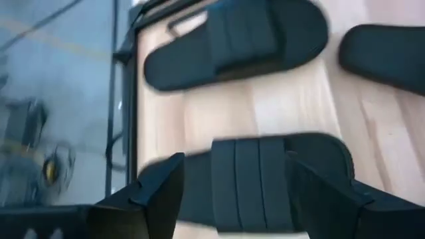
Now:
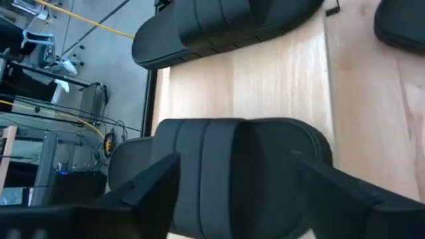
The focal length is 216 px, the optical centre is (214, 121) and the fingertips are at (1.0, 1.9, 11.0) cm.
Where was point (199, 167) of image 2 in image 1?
[259, 176]
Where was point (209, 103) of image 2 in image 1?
[232, 122]
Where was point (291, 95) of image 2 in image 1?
[307, 114]
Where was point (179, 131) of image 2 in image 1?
[235, 151]
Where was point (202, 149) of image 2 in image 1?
[260, 162]
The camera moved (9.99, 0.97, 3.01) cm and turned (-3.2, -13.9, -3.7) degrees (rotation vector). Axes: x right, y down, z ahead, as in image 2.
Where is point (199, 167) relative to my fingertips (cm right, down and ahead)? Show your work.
Same point in image 1: (259, 176)
Lens distortion: small
Without the rotation = (259, 176) rotated by (3.2, 13.9, 3.7) degrees = (313, 172)
Disparity in x = 313 − 199 = 114 px
Pixels from centre = 313 − 214 = 99 px
Depth = (focal length × move right − pixels from centre × move ahead) / disparity = (216 × 9.99 − 99 × 3.01) / 114 = (2157.84 − 297.99) / 114 = 1859.85 / 114 = 16.3 cm
Right of the camera = (x − centre x) × depth / focal length = (199 − 214) × 16.3 / 216 = -1.1 cm
Down from the camera = (y − centre y) × depth / focal length = (167 − 121) × 16.3 / 216 = 3.5 cm
From the fingertips = (right, down, depth) − fingertips = (-1.1, 3.5, 16.3) − (1.0, 1.9, 11.0) = (-2.1, 1.6, 5.3) cm
Between the fingers? no
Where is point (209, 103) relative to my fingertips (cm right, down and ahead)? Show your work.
Same point in image 1: (232, 122)
Lens distortion: small
Without the rotation = (232, 122) rotated by (3.2, 13.9, 3.7) degrees = (287, 113)
Disparity in x = 287 − 209 = 78 px
Pixels from centre = 287 − 214 = 73 px
Depth = (focal length × move right − pixels from centre × move ahead) / disparity = (216 × 9.99 − 73 × 3.01) / 78 = (2157.84 − 219.73) / 78 = 1938.11 / 78 = 24.8 cm
Right of the camera = (x − centre x) × depth / focal length = (209 − 214) × 24.8 / 216 = -0.6 cm
Down from the camera = (y − centre y) × depth / focal length = (103 − 121) × 24.8 / 216 = -2.1 cm
From the fingertips = (right, down, depth) − fingertips = (-0.6, -2.1, 24.8) − (1.0, 1.9, 11.0) = (-1.6, -4.0, 13.8) cm
Between the fingers? no
